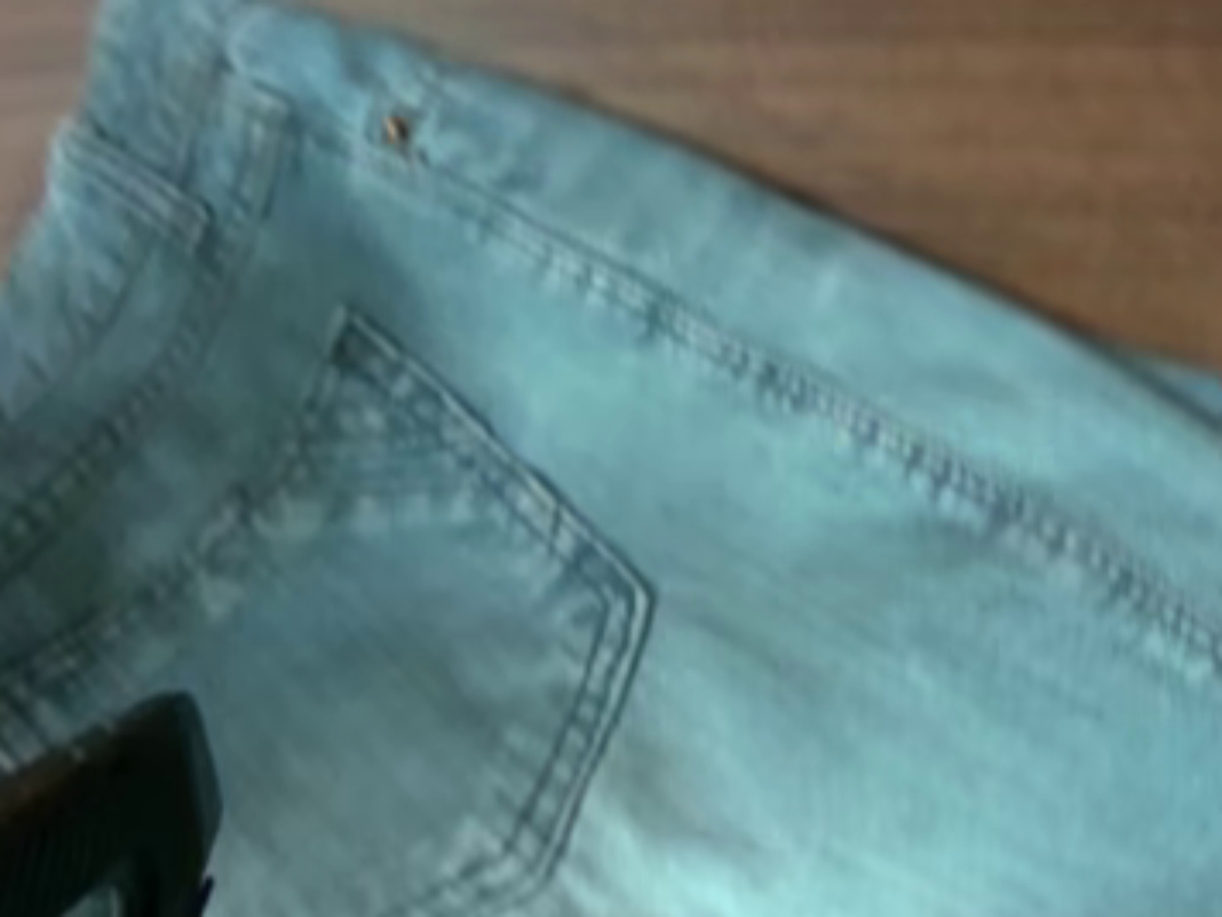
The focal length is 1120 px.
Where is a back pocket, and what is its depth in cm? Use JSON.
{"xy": [393, 619], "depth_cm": 28.4}
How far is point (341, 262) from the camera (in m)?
0.293
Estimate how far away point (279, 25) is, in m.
0.303
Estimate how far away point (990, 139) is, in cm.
25.0
